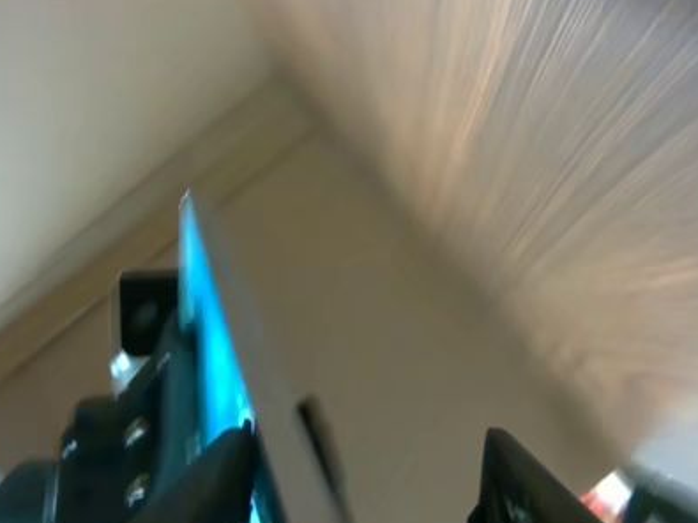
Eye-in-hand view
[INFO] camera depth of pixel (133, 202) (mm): 907
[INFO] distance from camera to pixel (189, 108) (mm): 833
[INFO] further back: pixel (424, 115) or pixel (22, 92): pixel (22, 92)
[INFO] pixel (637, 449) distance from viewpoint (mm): 699
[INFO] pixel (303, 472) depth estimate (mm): 90
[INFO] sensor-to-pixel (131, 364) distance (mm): 247
